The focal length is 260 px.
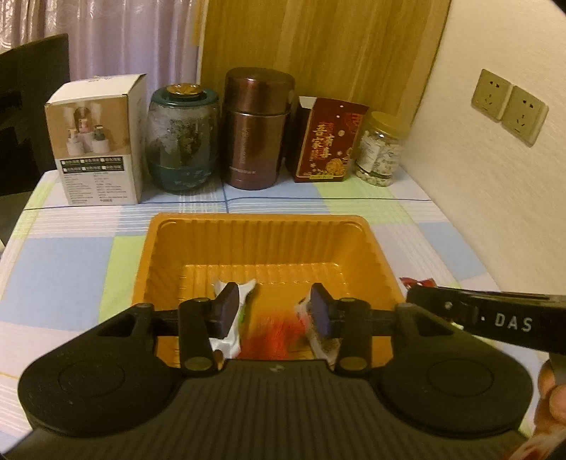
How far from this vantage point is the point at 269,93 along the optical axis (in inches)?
14.16

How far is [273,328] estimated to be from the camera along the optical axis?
10.40 inches

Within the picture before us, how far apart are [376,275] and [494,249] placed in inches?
13.07

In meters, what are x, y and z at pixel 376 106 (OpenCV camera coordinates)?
(0.226, -0.264, 0.524)

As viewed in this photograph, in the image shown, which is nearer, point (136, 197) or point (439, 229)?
point (136, 197)

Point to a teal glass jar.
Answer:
[182,139]

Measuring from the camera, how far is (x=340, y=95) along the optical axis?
487 millimetres

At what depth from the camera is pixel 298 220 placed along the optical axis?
321 mm

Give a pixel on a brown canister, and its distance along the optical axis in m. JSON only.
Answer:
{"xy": [256, 131], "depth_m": 0.394}

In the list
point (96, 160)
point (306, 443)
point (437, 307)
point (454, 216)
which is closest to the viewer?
point (306, 443)

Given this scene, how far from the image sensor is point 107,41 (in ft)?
2.68

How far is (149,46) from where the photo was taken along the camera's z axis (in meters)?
0.90

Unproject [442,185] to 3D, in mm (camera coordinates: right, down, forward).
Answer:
(382, -89, 522)

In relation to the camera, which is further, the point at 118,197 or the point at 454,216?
the point at 454,216

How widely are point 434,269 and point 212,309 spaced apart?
412mm

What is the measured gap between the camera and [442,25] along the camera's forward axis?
38.7 cm

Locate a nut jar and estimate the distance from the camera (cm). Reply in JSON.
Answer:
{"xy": [378, 156], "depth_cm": 49.9}

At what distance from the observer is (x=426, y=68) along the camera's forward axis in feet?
1.54

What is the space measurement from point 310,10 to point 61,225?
54.8 centimetres

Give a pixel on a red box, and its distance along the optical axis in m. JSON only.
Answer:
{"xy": [325, 141], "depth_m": 0.443}

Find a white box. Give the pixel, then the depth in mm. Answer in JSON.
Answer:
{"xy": [96, 141], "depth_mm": 289}

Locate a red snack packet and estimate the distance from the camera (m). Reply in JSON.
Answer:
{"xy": [271, 335], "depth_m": 0.253}

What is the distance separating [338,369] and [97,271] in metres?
0.33
